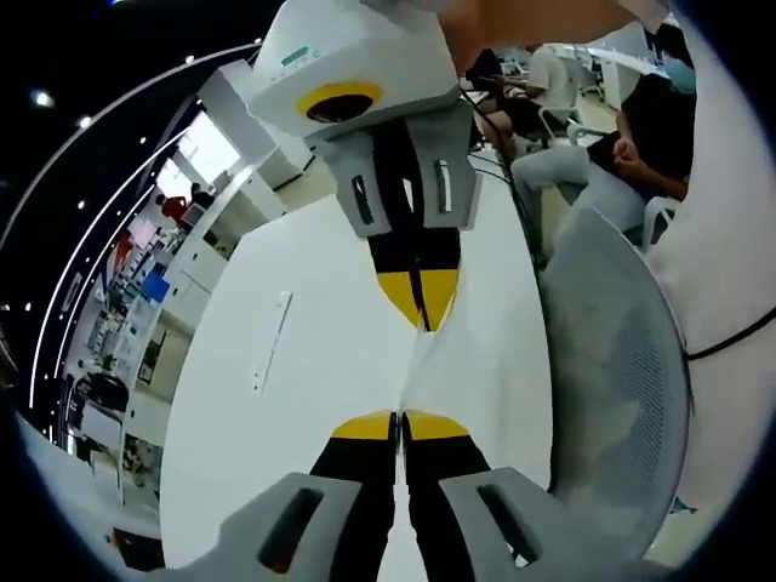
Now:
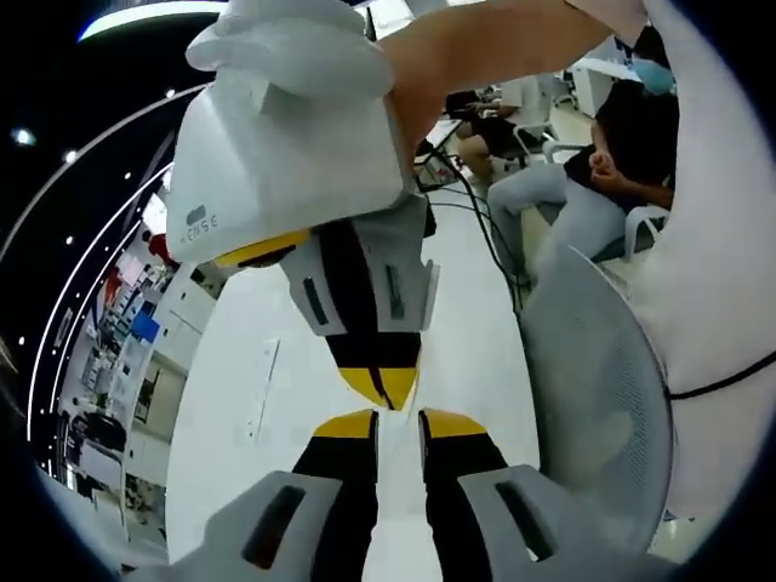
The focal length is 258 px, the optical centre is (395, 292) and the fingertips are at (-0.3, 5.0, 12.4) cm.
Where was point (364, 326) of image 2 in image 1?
[410, 222]
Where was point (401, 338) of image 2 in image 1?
[446, 235]
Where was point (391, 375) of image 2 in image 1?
[431, 280]
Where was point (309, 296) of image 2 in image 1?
[357, 194]
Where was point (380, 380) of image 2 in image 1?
[419, 286]
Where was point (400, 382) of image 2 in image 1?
[439, 293]
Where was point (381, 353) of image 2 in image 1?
[424, 252]
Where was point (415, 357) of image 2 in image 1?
[457, 260]
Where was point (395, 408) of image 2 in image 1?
[431, 328]
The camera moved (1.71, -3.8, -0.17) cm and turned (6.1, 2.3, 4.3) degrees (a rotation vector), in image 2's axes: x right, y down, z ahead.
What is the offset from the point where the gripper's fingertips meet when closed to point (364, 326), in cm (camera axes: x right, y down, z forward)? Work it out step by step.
Same point in image 1: (410, 222)
Lens distortion: small
Corrected for the turn = (410, 222) rotated by (-6.1, -2.3, -4.3) degrees = (395, 250)
Parallax in y = 250 − 326 = -76 px
Pixels from centre = 250 − 292 = -42 px
Depth = (focal length × move down − pixels from centre × move ahead) ÷ parallax = (258 × (-3.8) − (-42) × (-0.17)) ÷ (-76) = (-980.4 − 7.14) ÷ (-76) = -987.54 ÷ (-76) = 13.0 cm
Right of the camera = (x − centre x) × depth ÷ focal length = (364 − 395) × 13.0 ÷ 258 = -1.6 cm
Down from the camera = (y − centre y) × depth ÷ focal length = (326 − 292) × 13.0 ÷ 258 = 1.7 cm
From the fingertips = (right, down, depth) − fingertips = (-1.6, 1.7, 13.0) − (-0.3, 5.0, 12.4) = (-1.3, -3.3, 0.6) cm
Would the fingertips close on that exact spot? no
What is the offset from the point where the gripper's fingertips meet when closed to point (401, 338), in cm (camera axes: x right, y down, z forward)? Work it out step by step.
Same point in image 1: (446, 235)
Lens distortion: small
Corrected for the turn = (446, 235) rotated by (-6.1, -2.3, -4.3) degrees = (431, 260)
Parallax in y = 260 − 338 = -78 px
Pixels from centre = 260 − 292 = -32 px
Depth = (focal length × move down − pixels from centre × move ahead) ÷ parallax = (258 × (-3.8) − (-32) × (-0.17)) ÷ (-78) = (-980.4 − 5.44) ÷ (-78) = -985.84 ÷ (-78) = 12.6 cm
Right of the camera = (x − centre x) × depth ÷ focal length = (401 − 395) × 12.6 ÷ 258 = 0.3 cm
Down from the camera = (y − centre y) × depth ÷ focal length = (338 − 292) × 12.6 ÷ 258 = 2.2 cm
From the fingertips = (right, down, depth) − fingertips = (0.3, 2.2, 12.6) − (-0.3, 5.0, 12.4) = (0.6, -2.8, 0.2) cm
Would the fingertips close on that exact spot? no
